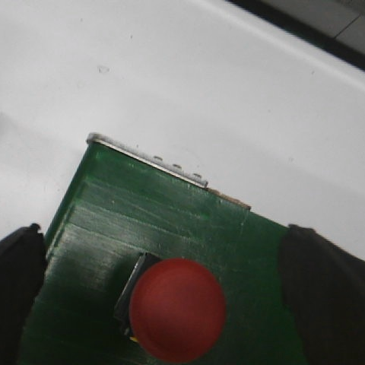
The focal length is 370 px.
[INFO] farther one between pixel (83, 31) and the red button located at (178, 307): Pixel (83, 31).
[INFO] viewer distance to the green belt located at (148, 219): 9 inches.
[INFO] more distant: pixel (45, 33) or pixel (42, 236): Pixel (45, 33).
[INFO] greater camera distance (pixel (246, 53), pixel (243, 332)): Pixel (246, 53).
[INFO] range pixel (83, 31) to the green belt located at (148, 219): 7 inches.
[INFO] measured depth of pixel (95, 270): 8 inches.
[INFO] depth at pixel (153, 114): 12 inches.
